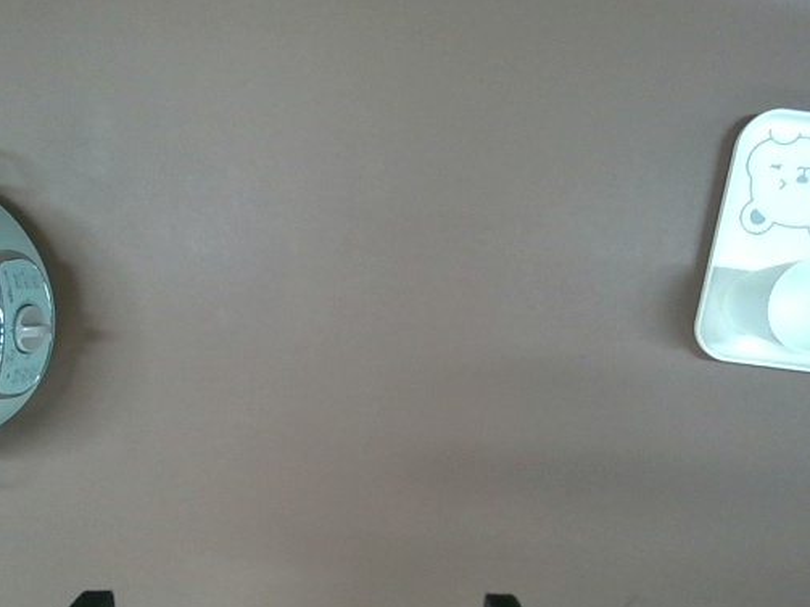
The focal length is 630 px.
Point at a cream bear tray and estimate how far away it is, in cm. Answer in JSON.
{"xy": [775, 292], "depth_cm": 48.6}
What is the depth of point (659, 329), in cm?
57.9
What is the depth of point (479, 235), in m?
0.57
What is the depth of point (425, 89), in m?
0.55
